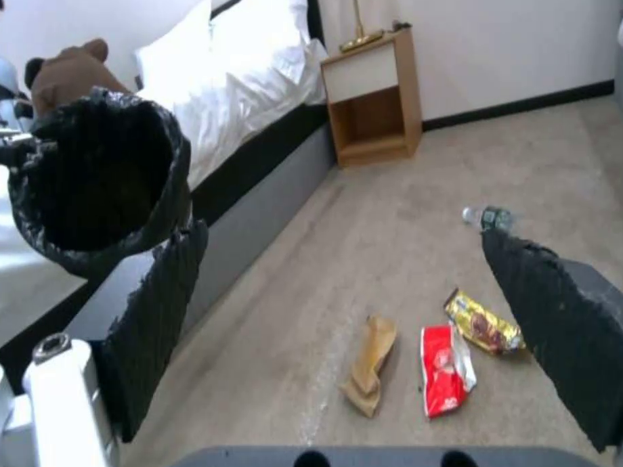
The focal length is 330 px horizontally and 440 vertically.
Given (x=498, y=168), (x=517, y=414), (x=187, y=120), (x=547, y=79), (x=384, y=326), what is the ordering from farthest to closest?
(x=547, y=79), (x=498, y=168), (x=187, y=120), (x=384, y=326), (x=517, y=414)

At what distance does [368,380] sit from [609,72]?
165.0 centimetres

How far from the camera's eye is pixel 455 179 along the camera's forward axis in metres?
1.32

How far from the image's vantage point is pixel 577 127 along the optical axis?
4.370 feet

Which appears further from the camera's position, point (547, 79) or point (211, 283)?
point (547, 79)

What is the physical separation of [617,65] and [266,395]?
1.74m

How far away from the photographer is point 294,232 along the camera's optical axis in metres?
1.41

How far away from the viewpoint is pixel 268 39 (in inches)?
58.10

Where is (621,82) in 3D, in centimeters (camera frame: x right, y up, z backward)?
(122.6, 44.9, -128.2)

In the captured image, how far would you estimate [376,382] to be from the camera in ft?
2.15

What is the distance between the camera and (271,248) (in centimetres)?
136.8

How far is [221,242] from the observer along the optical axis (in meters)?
1.19

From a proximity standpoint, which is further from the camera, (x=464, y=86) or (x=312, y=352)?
(x=464, y=86)

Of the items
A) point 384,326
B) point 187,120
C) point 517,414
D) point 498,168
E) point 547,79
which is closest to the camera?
point 517,414

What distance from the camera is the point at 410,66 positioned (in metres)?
1.72

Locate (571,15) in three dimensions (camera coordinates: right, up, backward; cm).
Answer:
(115.8, 72.7, -144.4)

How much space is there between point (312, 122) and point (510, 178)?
1.00 metres

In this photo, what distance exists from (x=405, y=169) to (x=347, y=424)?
3.617 feet

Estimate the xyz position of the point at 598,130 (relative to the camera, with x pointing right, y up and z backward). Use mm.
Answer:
(1116, 299, -1257)

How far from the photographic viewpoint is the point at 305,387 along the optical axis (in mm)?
766

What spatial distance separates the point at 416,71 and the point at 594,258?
126.3 centimetres

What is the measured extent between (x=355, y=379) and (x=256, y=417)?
0.798 ft

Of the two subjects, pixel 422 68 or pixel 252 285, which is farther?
pixel 422 68
